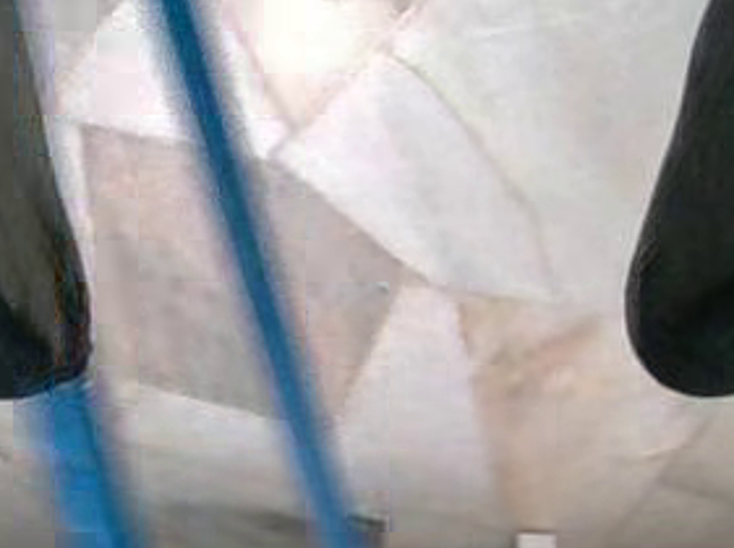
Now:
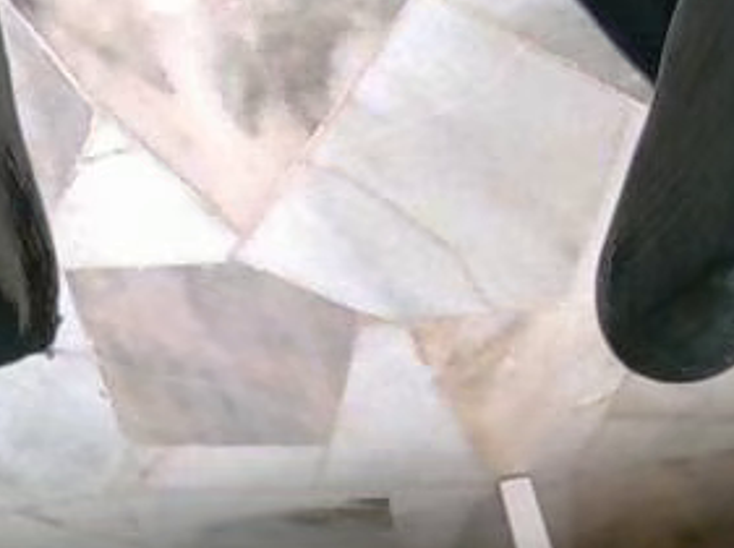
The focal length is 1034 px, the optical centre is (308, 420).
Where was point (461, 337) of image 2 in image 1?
[514, 329]
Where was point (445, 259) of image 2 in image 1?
[518, 221]
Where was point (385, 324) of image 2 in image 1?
[430, 289]
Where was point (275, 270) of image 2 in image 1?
[319, 184]
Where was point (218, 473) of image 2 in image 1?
[200, 436]
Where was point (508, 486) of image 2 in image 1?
[527, 542]
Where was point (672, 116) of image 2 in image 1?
on the gripper
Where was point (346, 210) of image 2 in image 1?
[417, 126]
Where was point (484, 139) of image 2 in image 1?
[596, 72]
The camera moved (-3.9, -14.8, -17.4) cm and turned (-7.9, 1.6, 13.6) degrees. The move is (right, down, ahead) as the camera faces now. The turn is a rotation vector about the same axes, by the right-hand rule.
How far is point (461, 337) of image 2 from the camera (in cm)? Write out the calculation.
Same point in image 1: (514, 329)
Lens distortion: small
Without the rotation = (514, 329) rotated by (7.9, -1.6, -13.6) degrees = (444, 141)
Parallax in y = 141 − 337 = -196 px
Pixels from centre = 141 − 420 = -279 px
Depth = (focal length × move down − pixels from centre × move ahead) / parallax = (1034 × (-14.8) − (-279) × (-17.4)) / (-196) = (-15303.2 − 4854.6) / (-196) = -20157.8 / (-196) = 102.8 cm
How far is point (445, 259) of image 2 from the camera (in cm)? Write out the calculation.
Same point in image 1: (518, 221)
Lens distortion: small
Without the rotation = (518, 221) rotated by (7.9, -1.6, -13.6) degrees = (424, 28)
Parallax in y = 28 − 259 = -231 px
Pixels from centre = 28 − 420 = -392 px
Depth = (focal length × move down − pixels from centre × move ahead) / parallax = (1034 × (-14.8) − (-392) × (-17.4)) / (-231) = (-15303.2 − 6820.8) / (-231) = -22124 / (-231) = 95.8 cm
